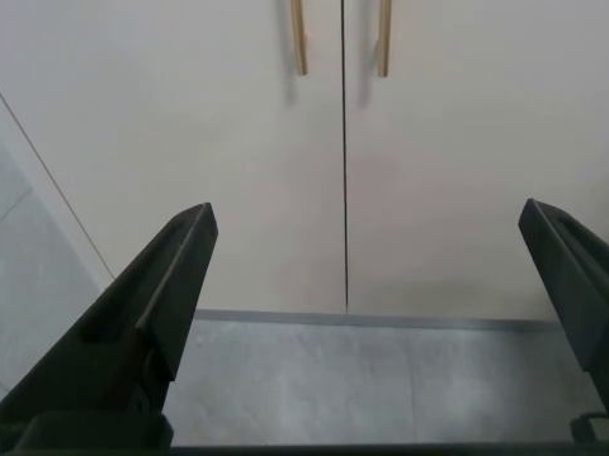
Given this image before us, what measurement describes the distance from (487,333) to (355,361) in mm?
287

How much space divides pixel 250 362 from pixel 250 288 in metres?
0.200

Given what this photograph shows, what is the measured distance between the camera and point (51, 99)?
52.0 cm

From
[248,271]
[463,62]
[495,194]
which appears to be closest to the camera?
[463,62]

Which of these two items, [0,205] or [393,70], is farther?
[0,205]

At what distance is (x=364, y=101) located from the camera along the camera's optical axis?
18.72 inches

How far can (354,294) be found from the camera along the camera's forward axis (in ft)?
2.402

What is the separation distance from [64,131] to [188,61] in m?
0.205

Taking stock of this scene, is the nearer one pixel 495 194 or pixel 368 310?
pixel 495 194

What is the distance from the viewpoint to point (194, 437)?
752 mm

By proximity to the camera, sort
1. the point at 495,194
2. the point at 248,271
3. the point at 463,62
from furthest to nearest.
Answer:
the point at 248,271
the point at 495,194
the point at 463,62

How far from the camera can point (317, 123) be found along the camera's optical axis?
503mm

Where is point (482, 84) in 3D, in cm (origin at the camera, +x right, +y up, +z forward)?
(19.7, 15.9, 44.2)

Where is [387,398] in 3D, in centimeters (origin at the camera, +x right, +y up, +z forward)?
(15.8, -32.4, 77.0)

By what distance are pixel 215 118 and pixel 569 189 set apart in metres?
0.467

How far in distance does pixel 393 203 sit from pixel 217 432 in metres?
0.527

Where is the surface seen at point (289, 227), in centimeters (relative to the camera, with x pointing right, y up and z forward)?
(-2.1, 0.1, 62.9)

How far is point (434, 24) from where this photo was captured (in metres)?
0.408

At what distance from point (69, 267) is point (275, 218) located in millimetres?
360

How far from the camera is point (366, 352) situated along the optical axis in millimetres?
838

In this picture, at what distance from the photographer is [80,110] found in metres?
0.526

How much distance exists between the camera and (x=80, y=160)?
0.578 metres

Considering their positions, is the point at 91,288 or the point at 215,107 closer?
the point at 215,107
